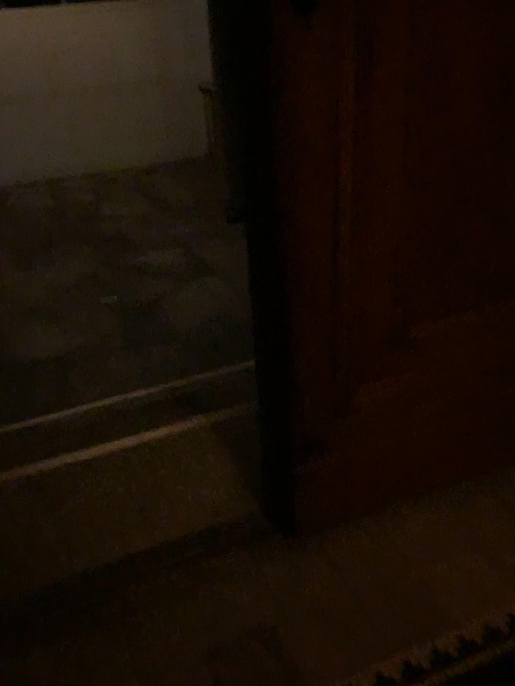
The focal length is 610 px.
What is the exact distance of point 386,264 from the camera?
5.22 ft

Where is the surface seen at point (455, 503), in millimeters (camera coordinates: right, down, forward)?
(628, 507, 1955)

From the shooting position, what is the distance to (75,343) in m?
4.46

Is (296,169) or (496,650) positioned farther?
(496,650)

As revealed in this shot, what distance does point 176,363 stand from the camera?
409 centimetres

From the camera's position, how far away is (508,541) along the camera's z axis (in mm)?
1803

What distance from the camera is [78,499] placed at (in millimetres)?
2015

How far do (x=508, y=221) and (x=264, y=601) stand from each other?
124 cm

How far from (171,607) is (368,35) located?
4.90ft

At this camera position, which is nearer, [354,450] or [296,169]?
[296,169]

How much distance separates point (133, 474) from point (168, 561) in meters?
0.40

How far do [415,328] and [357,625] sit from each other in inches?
31.7

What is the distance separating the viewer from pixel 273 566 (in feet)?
5.84

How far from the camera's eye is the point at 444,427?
6.44 ft

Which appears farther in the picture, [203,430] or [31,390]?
[31,390]

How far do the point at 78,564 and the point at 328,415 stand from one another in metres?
0.84

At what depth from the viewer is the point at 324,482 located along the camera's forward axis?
6.12 ft

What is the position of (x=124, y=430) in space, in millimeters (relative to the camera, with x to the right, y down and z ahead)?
(-524, 345, 2430)

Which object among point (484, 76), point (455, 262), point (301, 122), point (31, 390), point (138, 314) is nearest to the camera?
point (301, 122)

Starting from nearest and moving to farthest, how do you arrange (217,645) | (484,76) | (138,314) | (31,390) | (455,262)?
(484,76) < (217,645) < (455,262) < (31,390) < (138,314)

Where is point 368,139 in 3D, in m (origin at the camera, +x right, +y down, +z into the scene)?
(0.25, -0.46, 1.40)

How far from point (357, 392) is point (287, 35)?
952mm

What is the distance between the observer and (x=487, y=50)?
55.8 inches
